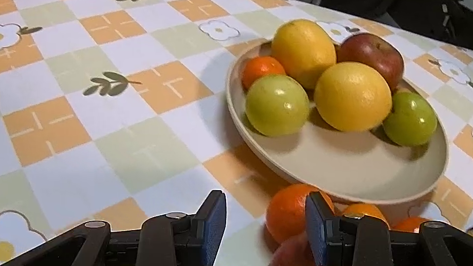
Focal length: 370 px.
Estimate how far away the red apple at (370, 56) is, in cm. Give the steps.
Actual span ≈ 6.2 cm
Endpoints: (343, 41), (403, 74)
Apparent span = √((403 − 343)² + (74 − 41)²) = 68 px
Distance = focal length × actual span / apparent span = 370 × 6.2 / 68 = 33.7 cm
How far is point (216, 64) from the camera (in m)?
0.341
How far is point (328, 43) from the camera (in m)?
0.314
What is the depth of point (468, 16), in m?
1.063
